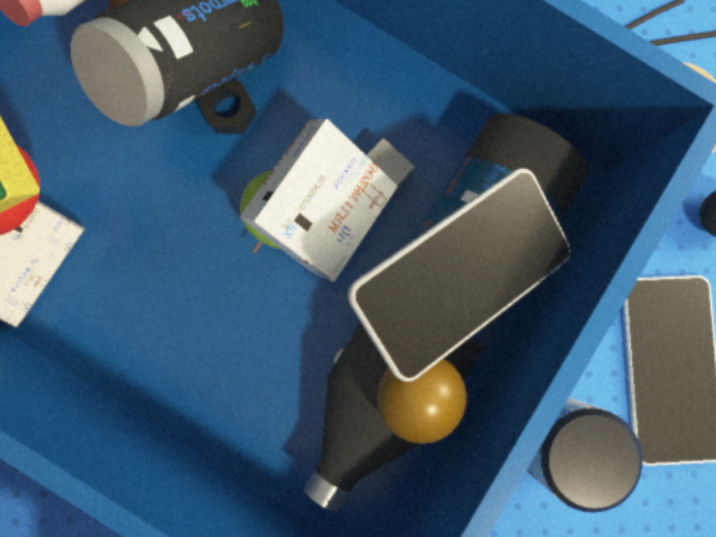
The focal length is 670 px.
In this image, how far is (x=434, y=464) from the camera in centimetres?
53.1

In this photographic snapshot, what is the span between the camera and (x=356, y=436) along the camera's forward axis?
464mm

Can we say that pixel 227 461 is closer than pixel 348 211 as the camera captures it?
No

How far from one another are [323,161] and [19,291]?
0.831 feet

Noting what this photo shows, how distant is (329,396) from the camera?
1.578 feet

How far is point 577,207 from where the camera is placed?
21.83 inches

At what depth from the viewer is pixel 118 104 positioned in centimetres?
45.4

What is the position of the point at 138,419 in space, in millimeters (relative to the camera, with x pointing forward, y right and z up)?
(527, -170, -118)

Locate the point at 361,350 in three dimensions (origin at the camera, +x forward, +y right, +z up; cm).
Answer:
(47.1, 0.2, -5.8)

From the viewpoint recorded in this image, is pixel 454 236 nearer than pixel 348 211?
Yes

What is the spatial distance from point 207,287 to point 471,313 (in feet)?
0.776

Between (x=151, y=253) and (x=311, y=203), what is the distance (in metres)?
0.163

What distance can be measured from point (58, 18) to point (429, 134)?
0.324 metres

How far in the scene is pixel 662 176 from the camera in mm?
406

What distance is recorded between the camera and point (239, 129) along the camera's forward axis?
54.3 cm

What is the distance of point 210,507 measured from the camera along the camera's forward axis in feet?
1.454
